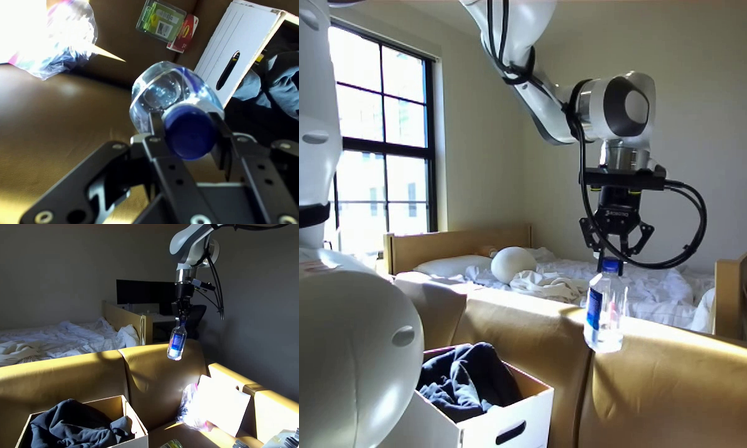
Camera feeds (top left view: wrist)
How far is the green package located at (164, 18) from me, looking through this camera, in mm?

The camera is 712 mm from the green package located at (164, 18).

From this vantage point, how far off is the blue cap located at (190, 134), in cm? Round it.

Depth: 15 cm.

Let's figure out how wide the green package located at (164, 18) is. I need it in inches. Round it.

It's about 5 in across.

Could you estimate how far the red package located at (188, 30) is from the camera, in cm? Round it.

It's about 75 cm away.

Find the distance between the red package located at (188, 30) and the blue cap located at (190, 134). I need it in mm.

654 mm

